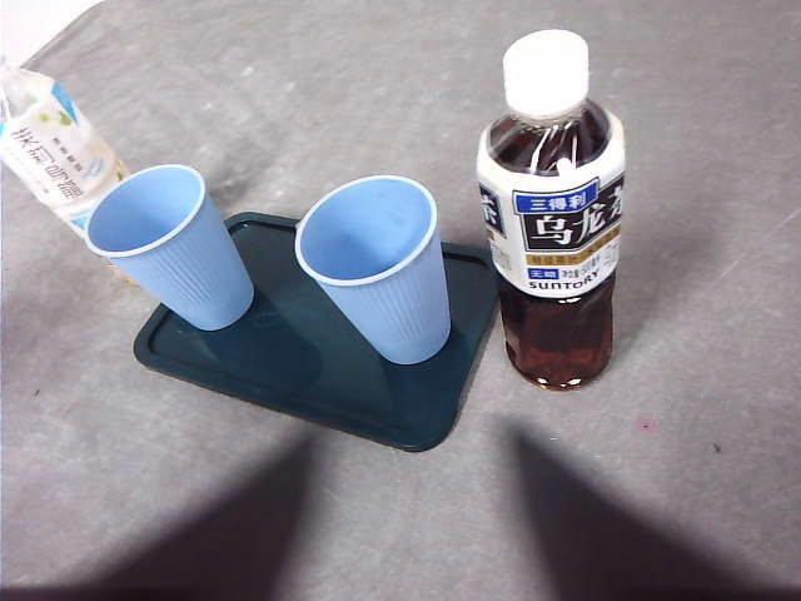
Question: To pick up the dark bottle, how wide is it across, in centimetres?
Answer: 5.9

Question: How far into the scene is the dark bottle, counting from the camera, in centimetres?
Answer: 24.2

